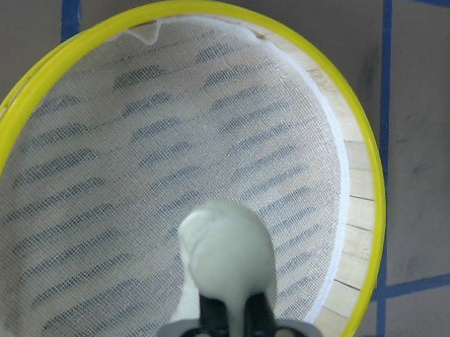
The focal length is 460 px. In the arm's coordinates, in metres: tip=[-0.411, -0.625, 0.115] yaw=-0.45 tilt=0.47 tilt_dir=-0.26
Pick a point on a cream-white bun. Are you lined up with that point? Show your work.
Cream-white bun: at (224, 256)
Where the gripper would land: (135, 239)
Gap right in the picture ≈ -0.006 m (measured parallel to the ground, though from here the point appears right of the landing spot)
Gap up in the picture ≈ 0.018 m (measured parallel to the ground, though from here the point appears below the landing spot)
Picture right, in the arm's axes = (cos(yaw), sin(yaw)) = (cos(-0.45), sin(-0.45)) = (0.900, -0.435)
Picture up, in the arm's axes = (-sin(yaw), cos(yaw)) = (0.435, 0.900)
Move = gap right · picture right + gap up · picture up = -0.006 · (0.900, -0.435) + 0.018 · (0.435, 0.900) = (0.002, 0.019) m
Goal = tip + move = (-0.411, -0.625) + (0.002, 0.019) = (-0.409, -0.606) m
Length of the move = √(0.002² + 0.019²) = 0.019 m
Lined up (within 0.02 m)? 0.019 < 0.02, so yes
